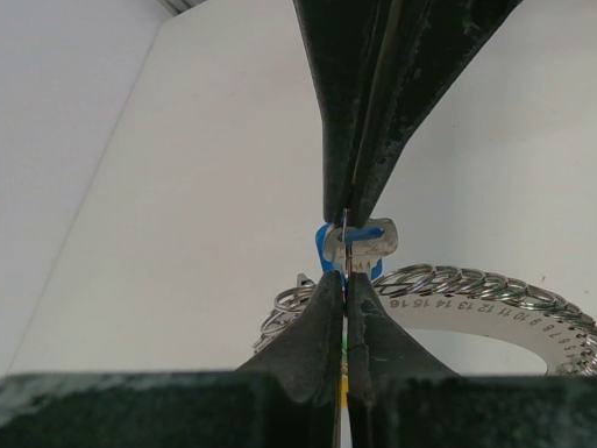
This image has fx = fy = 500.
The real-world distance between pixel column 578, row 324 and pixel column 305, row 253 is approximately 0.288 m.
In camera coordinates, pixel column 363, row 234 has a depth of 0.145 m.
In this image, the depth of pixel column 578, row 324 is roughly 0.166 m.
Straight-line distance, pixel column 363, row 234 to pixel column 574, row 86: 0.297 m.
The camera depth at pixel column 438, row 349 is 0.326 m.
From the lens, pixel column 317, row 310 is about 0.110 m away.
Compared with pixel column 305, row 253, pixel column 144, row 135 is farther from the lens by 0.289 m.
